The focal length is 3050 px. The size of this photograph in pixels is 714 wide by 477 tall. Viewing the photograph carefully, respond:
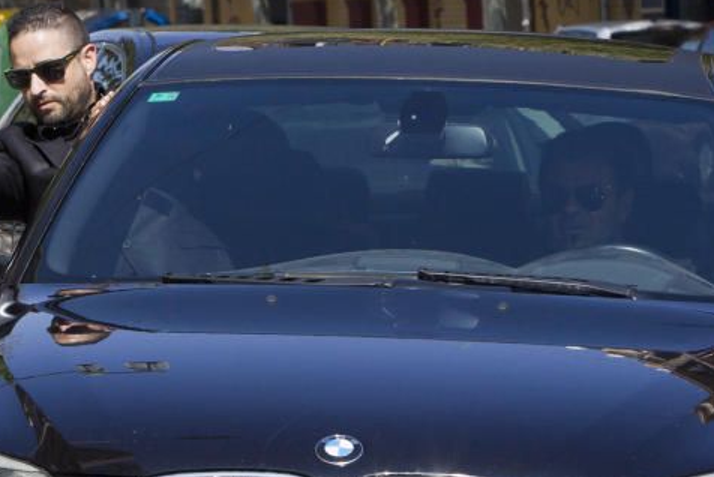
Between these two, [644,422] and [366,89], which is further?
[366,89]

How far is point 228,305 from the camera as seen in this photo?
218 inches

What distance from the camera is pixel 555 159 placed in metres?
6.08

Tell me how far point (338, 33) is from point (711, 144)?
4.24 feet

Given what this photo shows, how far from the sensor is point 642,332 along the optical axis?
213 inches

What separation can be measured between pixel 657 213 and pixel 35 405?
5.00 ft

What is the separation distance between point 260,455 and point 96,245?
138 cm

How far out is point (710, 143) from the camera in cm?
616

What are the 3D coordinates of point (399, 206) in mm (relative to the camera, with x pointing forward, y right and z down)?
(6016, 84, -63)

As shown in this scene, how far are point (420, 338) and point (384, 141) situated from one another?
37.5 inches

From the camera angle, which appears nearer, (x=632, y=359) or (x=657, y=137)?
(x=632, y=359)

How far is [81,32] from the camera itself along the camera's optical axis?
834 cm

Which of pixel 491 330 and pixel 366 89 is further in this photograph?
pixel 366 89

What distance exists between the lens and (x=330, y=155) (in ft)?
20.1

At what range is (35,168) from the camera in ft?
27.0

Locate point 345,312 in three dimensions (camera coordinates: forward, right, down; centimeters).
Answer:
(548, -2, 13)

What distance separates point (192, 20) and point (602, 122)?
44.5 m

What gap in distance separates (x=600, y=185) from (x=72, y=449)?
159 centimetres

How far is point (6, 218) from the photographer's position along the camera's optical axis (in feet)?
26.2

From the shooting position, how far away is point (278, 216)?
601 centimetres

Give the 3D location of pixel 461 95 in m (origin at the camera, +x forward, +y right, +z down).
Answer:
(6.26, 0.21, -0.29)
